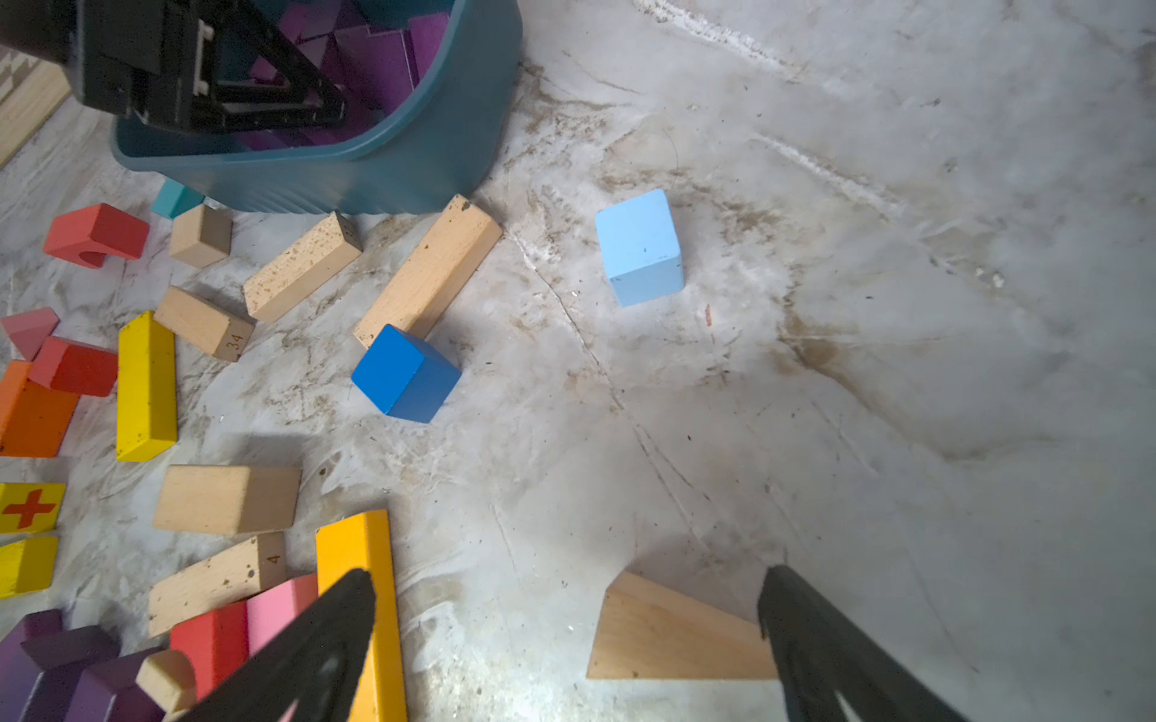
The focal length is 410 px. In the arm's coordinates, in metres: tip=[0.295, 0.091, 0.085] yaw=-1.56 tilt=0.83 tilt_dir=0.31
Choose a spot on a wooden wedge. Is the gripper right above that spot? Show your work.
Wooden wedge: at (675, 637)
Where the gripper would land: (628, 555)
Gap right in the image ≈ 0.019 m
Gap up in the image ≈ -0.018 m
Image right, in the arm's axes = (cos(yaw), sin(yaw)) = (cos(-1.56), sin(-1.56)) = (0.011, -1.000)
Image up, in the arm's axes = (-sin(yaw), cos(yaw)) = (1.000, 0.011)
Move = gap right * image right + gap up * image up = 0.019 * (0.011, -1.000) + (-0.018) * (1.000, 0.011) = (-0.018, -0.019) m
New position = tip + move = (0.295, 0.091) + (-0.018, -0.019) = (0.277, 0.072) m
Distance to move = sqrt((-0.018)^2 + (-0.019)^2) = 0.026 m
Lined up (within 0.02 m)? 0.026 >= 0.02, so no
